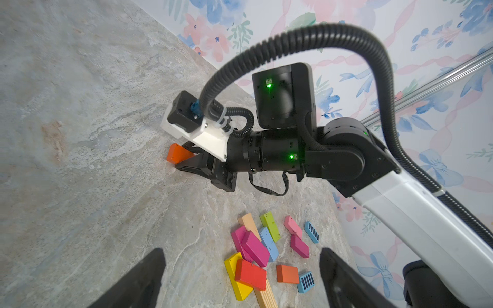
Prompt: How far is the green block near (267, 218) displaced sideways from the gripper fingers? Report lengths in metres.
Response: right: 0.059 metres

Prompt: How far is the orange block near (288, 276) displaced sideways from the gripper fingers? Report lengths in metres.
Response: right: 0.098 metres

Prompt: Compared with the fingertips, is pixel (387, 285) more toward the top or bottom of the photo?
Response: bottom

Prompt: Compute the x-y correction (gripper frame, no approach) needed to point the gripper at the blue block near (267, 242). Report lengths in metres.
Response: right: 0.054 metres, down: 0.234 metres

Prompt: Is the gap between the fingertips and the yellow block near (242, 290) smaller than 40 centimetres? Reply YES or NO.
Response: YES

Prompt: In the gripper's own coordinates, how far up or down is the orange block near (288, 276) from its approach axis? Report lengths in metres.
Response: down: 0.294 metres

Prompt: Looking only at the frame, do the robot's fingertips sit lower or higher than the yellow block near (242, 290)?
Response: higher

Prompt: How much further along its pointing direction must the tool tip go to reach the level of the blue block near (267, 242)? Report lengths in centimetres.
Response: 19.2 centimetres

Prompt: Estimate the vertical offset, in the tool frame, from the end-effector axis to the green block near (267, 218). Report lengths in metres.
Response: down: 0.217 metres

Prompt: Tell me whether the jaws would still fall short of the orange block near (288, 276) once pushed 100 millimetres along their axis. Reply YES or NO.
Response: YES

